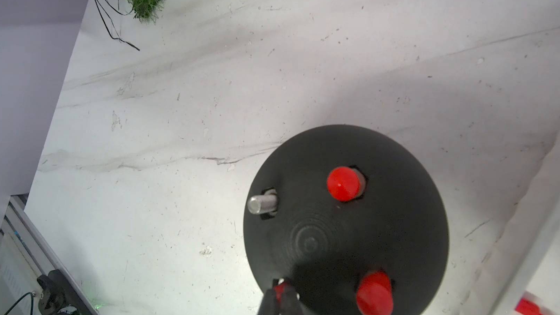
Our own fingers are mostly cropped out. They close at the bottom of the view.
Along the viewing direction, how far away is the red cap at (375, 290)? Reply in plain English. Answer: That's 8.2 cm.
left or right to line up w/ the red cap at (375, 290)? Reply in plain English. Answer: Right, no doubt.
